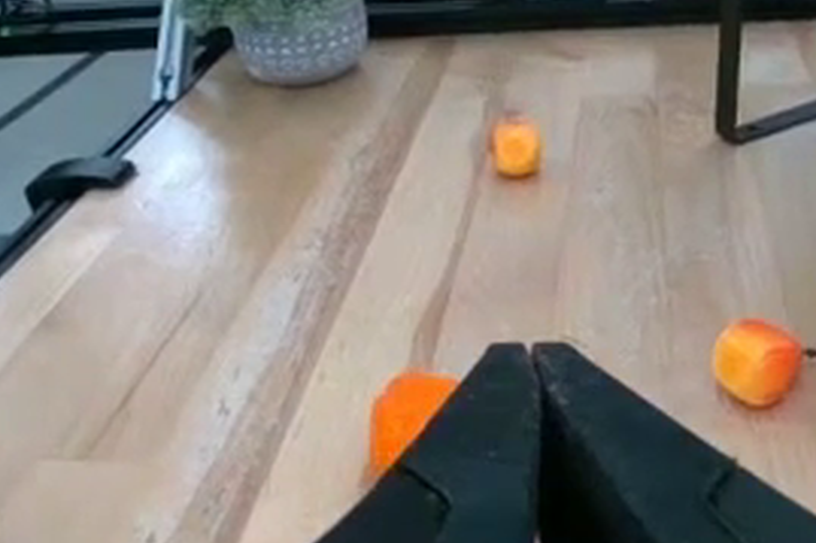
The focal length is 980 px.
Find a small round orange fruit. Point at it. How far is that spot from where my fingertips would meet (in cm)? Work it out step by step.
Where the fingertips would meet: pixel (523, 384), depth: about 10.9 cm
Small round orange fruit: pixel (759, 350), depth: about 34.0 cm
Forward = object depth - fingertip depth = 34.0 - 10.9 = 23.1 cm
Right of the fingertips: about 10.5 cm
Down from the fingertips: about 2.8 cm
Total distance = sqrt(forward^2 + right^2 + down^2) = sqrt(23.1^2 + 10.5^2 + 2.8^2) = 25.5 cm
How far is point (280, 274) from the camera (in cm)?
46.5
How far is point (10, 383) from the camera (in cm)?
41.0
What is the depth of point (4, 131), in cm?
296.1
